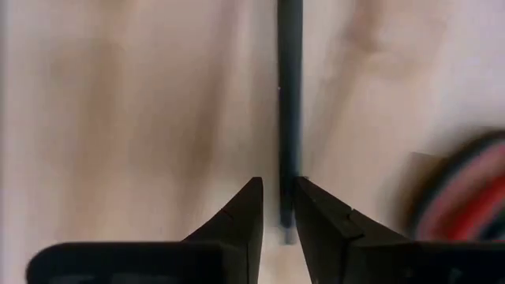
Looking through the camera, the thin dark pen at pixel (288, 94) is about 11 cm away.
For a straight-on approach to the thin dark pen, shift the end effector 0 cm to the right and 4 cm up.
